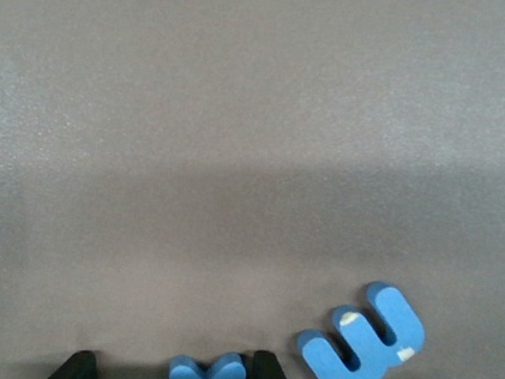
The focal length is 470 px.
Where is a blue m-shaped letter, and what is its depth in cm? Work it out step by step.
Location: (378, 353)
Edge pixels: (339, 307), (384, 373)
Apparent span = √((384 − 339)² + (373 − 307)²) = 80 px
Real span ≈ 2.5 cm
Depth = focal length × real span / apparent span = 470 × 2.5 / 80 = 14.7 cm
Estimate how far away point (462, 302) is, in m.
0.152
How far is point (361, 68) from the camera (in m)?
0.144
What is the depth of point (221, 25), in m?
0.142
